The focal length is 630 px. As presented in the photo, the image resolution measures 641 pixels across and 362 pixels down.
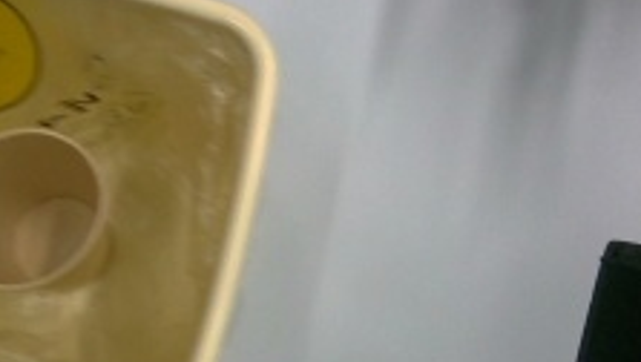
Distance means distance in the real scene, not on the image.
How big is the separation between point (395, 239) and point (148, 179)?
0.496 ft

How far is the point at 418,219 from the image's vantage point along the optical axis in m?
0.390

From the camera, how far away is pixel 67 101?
28.1 cm

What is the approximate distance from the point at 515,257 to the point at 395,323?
0.281 feet

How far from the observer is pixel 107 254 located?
317 mm

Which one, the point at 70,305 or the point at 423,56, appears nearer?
the point at 70,305

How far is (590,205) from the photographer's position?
1.368 ft

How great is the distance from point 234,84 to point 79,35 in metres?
0.067

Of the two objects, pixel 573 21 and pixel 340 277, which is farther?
pixel 573 21

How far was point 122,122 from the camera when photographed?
1.033 feet

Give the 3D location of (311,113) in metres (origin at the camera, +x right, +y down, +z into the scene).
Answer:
(-0.007, -0.040, 0.389)

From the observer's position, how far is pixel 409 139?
40.0 cm

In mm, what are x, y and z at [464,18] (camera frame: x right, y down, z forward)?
(88, -101, 425)

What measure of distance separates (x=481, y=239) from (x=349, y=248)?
8.2 centimetres

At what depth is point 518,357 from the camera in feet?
1.267

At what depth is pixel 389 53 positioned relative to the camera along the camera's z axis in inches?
16.10

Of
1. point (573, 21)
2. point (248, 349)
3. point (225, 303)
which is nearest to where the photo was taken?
point (225, 303)
